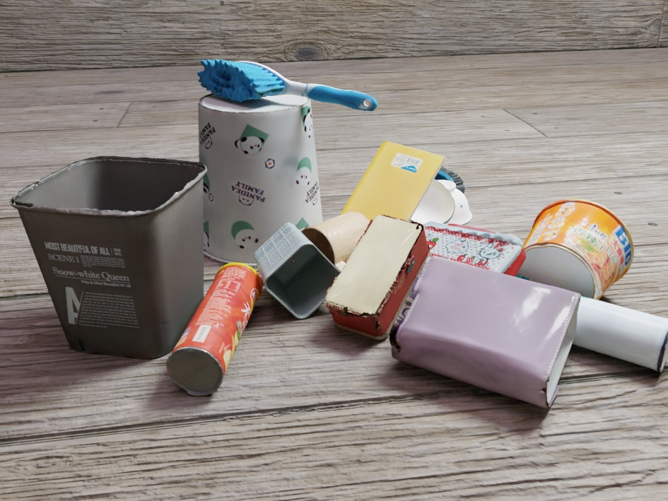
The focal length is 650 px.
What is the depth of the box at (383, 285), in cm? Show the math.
Opposite edges: (404, 220), (348, 331)
Real size across the view ≈ 17.1 cm
Size in pixels = sqrt((404 - 348)^2 + (331 - 220)^2) = 124 px
Distance = focal length * real size / size in pixels = 650 * 17.1 / 124 = 89.6 cm
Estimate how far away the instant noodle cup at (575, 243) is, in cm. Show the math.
Opposite edges: (530, 231), (631, 262)
Real size across the view ≈ 15.1 cm
Size in pixels = sqrt((631 - 530)^2 + (262 - 231)^2) = 106 px
Distance = focal length * real size / size in pixels = 650 * 15.1 / 106 = 92.6 cm
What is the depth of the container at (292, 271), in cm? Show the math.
Opposite edges: (263, 243), (323, 302)
Real size across the view ≈ 12.3 cm
Size in pixels = sqrt((323 - 263)^2 + (302 - 243)^2) = 84 px
Distance = focal length * real size / size in pixels = 650 * 12.3 / 84 = 95.2 cm
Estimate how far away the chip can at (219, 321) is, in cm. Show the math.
Opposite edges: (252, 267), (182, 389)
Real size across the view ≈ 18.4 cm
Size in pixels = sqrt((252 - 182)^2 + (389 - 267)^2) = 141 px
Distance = focal length * real size / size in pixels = 650 * 18.4 / 141 = 84.8 cm
